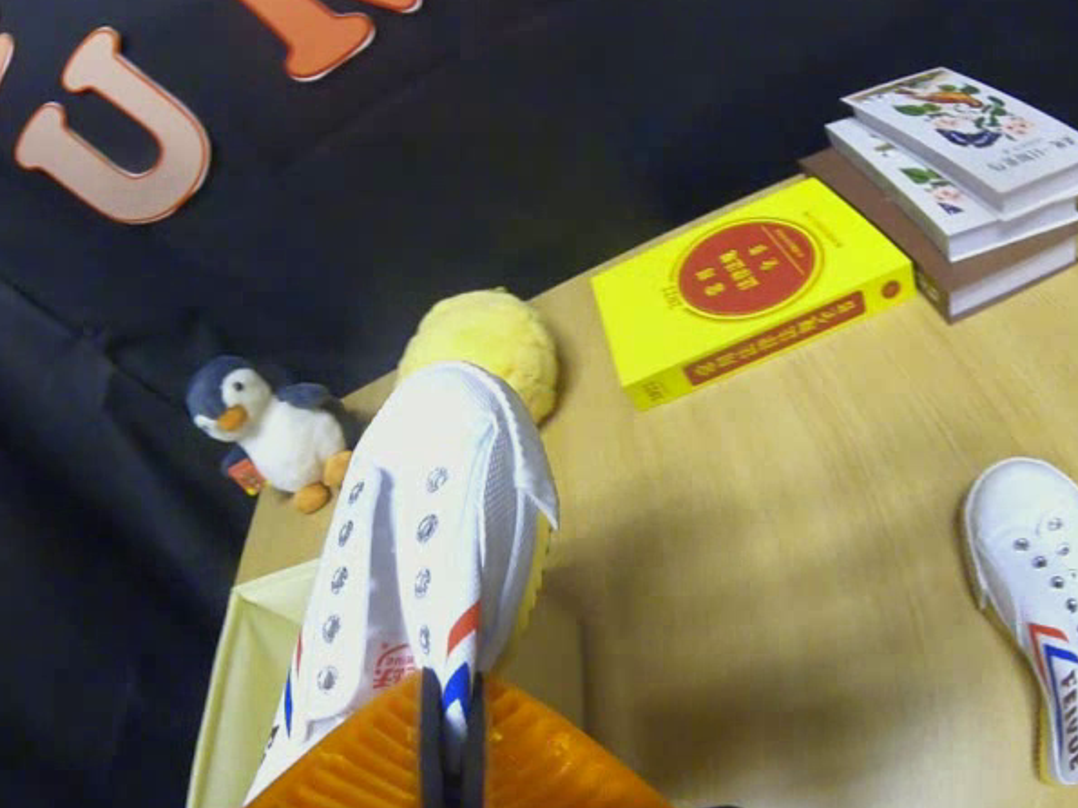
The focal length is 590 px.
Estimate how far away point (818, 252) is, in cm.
40.6
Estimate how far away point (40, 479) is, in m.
0.80
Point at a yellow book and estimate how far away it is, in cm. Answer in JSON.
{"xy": [750, 287], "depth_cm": 43.2}
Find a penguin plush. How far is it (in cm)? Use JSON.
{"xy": [274, 430], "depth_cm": 63.5}
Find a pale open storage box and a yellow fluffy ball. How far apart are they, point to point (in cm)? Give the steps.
Pale open storage box: at (240, 680), depth ≈ 35.9 cm
Yellow fluffy ball: at (486, 345), depth ≈ 48.7 cm
Gap in the image plane ≈ 32.9 cm
Depth gap = 48.7 - 35.9 = 12.8 cm
Total distance = √(gap in the image plane² + depth gap²) = √(32.9² + 12.8²) = 35.3 cm
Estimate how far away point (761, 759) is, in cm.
24.7
